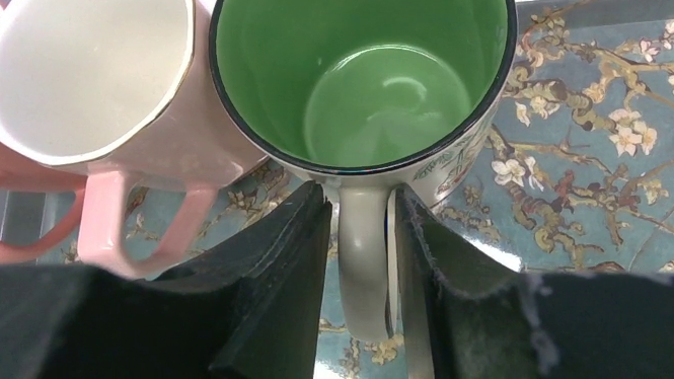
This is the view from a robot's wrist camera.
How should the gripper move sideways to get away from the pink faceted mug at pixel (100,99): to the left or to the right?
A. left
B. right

B

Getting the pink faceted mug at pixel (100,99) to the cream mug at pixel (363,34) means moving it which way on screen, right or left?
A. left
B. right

B

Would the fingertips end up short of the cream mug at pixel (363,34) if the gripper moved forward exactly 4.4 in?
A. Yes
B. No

B

